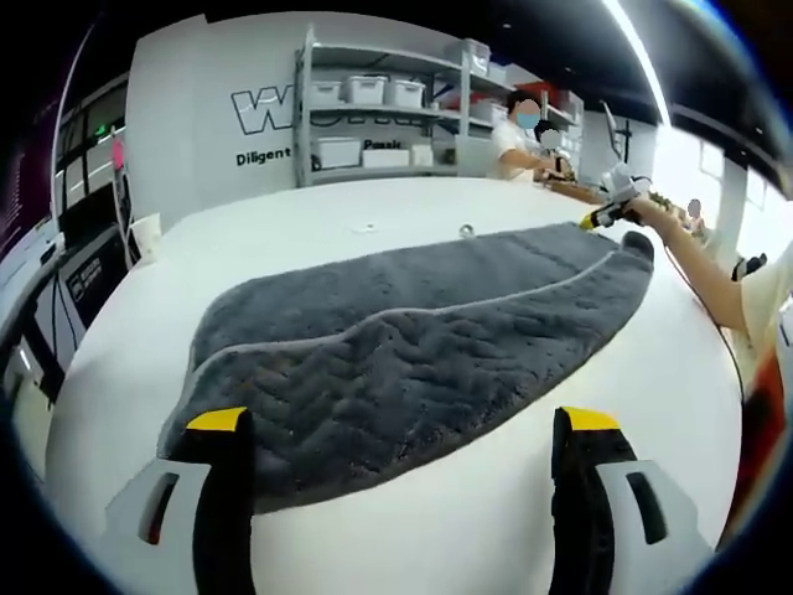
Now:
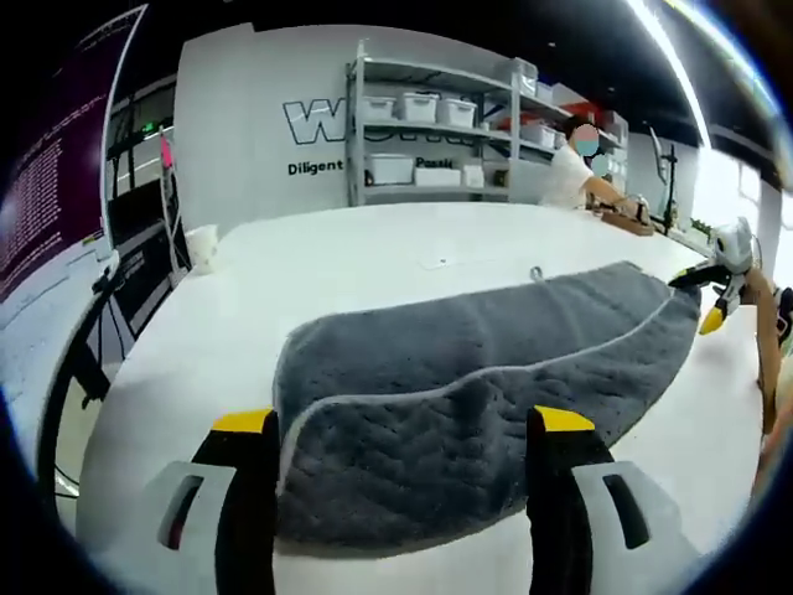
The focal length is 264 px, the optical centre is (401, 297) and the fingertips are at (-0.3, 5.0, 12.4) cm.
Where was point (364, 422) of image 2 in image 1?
[259, 367]
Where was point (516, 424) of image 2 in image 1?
[420, 367]
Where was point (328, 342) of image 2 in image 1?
[243, 302]
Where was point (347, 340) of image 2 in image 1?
[261, 298]
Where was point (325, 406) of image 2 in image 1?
[225, 355]
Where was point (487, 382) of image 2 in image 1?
[382, 322]
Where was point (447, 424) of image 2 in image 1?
[340, 366]
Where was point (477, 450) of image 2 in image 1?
[361, 389]
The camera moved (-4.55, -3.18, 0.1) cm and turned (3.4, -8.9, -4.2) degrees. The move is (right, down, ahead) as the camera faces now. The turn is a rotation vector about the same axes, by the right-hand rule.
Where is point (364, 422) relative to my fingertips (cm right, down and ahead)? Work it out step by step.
Match in image 1: (259, 367)
Lens distortion: too large to triangulate
Depth by eye ≈ 15.4 cm
Right of the camera ≈ -2.4 cm
Down from the camera ≈ 7.9 cm
From the fingertips = (right, down, depth) - fingertips = (-2.4, 7.9, 15.4) - (-0.3, 5.0, 12.4) = (-2.1, 2.9, 3.0) cm
Would the fingertips close on that exact spot? no
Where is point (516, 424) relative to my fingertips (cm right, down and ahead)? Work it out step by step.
Match in image 1: (420, 367)
Lens distortion: too large to triangulate
Depth by eye ≈ 14.8 cm
Right of the camera ≈ 7.6 cm
Down from the camera ≈ 8.4 cm
From the fingertips = (right, down, depth) - fingertips = (7.6, 8.4, 14.8) - (-0.3, 5.0, 12.4) = (7.9, 3.4, 2.4) cm
Would the fingertips close on that exact spot? no
